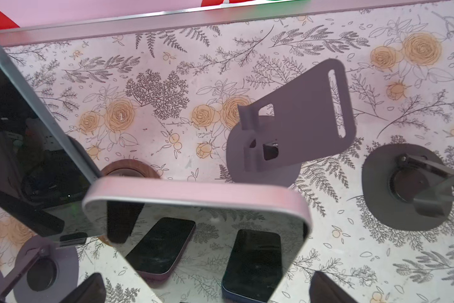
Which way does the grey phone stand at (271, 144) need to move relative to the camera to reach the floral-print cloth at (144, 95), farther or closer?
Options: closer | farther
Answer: farther
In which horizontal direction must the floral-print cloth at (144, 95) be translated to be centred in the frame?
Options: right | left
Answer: right
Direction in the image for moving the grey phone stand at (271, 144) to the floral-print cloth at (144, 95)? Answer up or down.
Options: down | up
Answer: up
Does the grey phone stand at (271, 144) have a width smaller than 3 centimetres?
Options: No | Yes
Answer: No
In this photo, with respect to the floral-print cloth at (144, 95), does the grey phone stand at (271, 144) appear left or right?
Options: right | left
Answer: right
